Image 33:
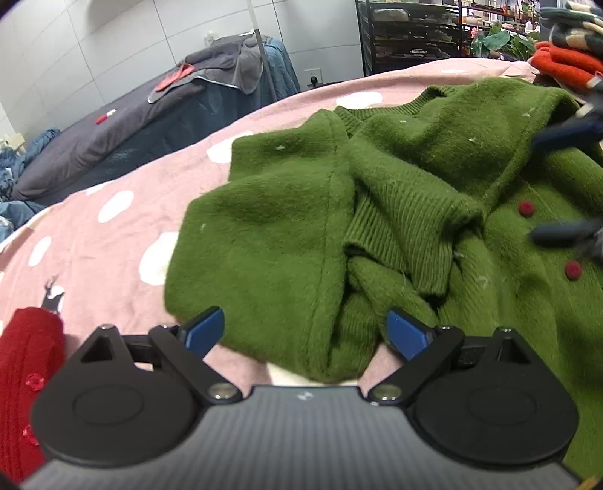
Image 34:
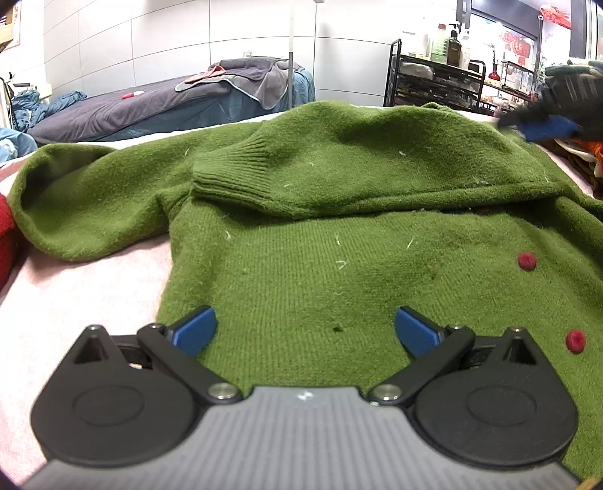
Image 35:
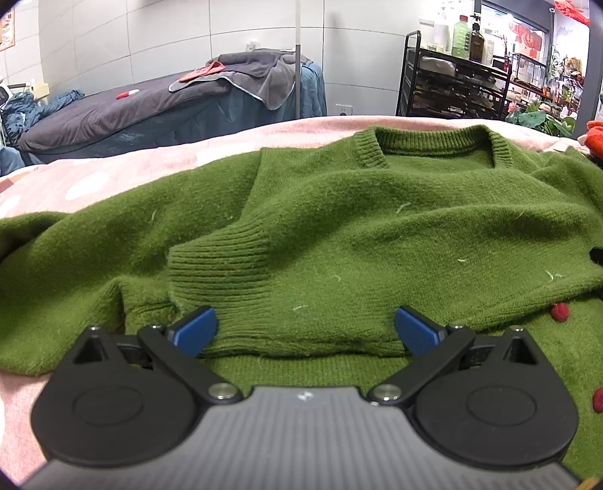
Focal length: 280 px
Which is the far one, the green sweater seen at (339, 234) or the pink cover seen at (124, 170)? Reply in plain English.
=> The pink cover, by depth.
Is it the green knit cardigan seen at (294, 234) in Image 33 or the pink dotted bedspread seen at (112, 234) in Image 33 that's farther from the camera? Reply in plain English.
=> The pink dotted bedspread lies farther out.
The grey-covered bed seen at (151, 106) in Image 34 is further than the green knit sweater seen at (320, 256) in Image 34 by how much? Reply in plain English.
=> 59.1 centimetres farther.
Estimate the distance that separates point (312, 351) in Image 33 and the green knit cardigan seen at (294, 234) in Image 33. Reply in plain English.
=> About 8.9 centimetres apart.
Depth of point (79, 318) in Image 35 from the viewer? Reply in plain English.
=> 12.0 centimetres or so.
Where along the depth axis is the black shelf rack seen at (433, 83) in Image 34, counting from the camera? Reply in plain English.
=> Maybe 83.7 centimetres.
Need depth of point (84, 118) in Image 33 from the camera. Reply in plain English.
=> The depth is 111.8 centimetres.
